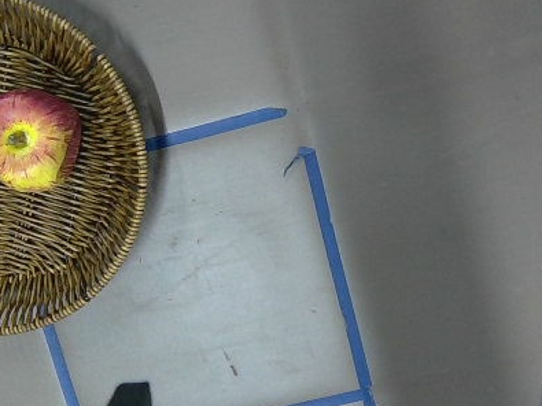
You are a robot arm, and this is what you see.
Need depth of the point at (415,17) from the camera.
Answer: 45.8 centimeters
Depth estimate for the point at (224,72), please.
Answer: 46.9 centimeters
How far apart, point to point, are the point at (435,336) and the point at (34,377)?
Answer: 31.9 centimeters
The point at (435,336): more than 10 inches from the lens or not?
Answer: yes
